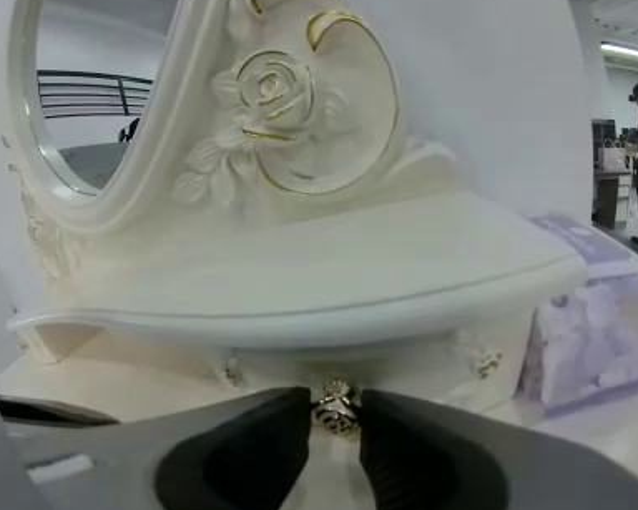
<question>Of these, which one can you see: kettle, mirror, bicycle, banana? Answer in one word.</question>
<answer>Mirror</answer>
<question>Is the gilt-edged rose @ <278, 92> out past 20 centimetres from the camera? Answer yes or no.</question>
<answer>No</answer>
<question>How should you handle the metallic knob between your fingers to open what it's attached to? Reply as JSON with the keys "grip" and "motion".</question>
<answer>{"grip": "close firmly on both sides of the knob without crushing it", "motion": "pull slowly and straight outward"}</answer>
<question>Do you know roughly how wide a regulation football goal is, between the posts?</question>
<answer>A full-size football goal is about 7.32 metres wide between the posts.</answer>
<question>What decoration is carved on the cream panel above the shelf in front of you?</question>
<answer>It has a raised rose with leaves and a curling scroll, picked out with gold-coloured lines.</answer>
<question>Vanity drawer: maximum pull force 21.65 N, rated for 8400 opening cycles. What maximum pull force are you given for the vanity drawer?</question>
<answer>The maximum pull force given for the vanity drawer is 21.65 N.</answer>
